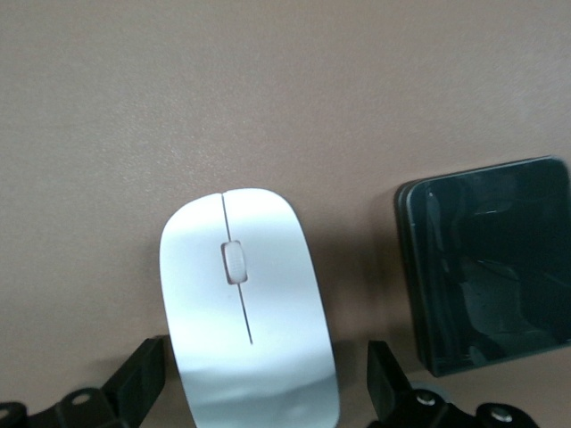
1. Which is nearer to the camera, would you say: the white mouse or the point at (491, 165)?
The nearer one is the white mouse.
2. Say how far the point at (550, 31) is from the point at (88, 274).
Straight line: 9.1 inches.
